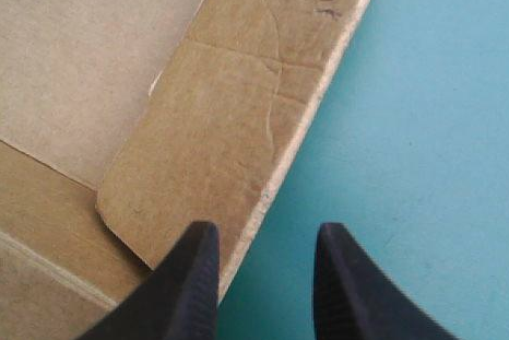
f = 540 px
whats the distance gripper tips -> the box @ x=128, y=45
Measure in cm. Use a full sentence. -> Measured at the fingertips, my distance to the box @ x=128, y=45 is 19.9 centimetres.
